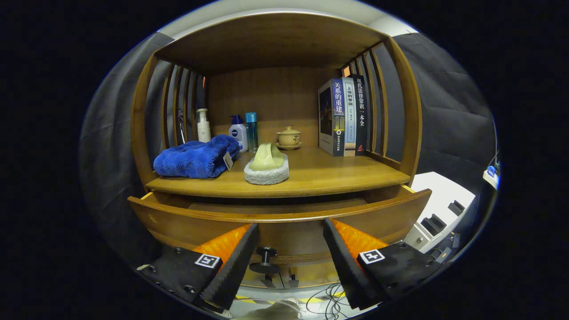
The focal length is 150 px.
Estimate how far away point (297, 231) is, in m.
0.135
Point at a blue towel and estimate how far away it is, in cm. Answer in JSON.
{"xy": [190, 160], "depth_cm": 22.5}
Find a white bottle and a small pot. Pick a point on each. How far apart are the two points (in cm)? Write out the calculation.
White bottle: pixel (238, 130), depth ≈ 44.3 cm
Small pot: pixel (289, 136), depth ≈ 44.8 cm
Gap in the image plane ≈ 17.0 cm
Depth gap = 44.8 - 44.3 = 0.5 cm
Total distance = sqrt(gap in the image plane^2 + depth gap^2) = sqrt(17.0^2 + 0.5^2) = 17.0 cm
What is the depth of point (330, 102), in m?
0.357
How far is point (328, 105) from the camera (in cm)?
38.1
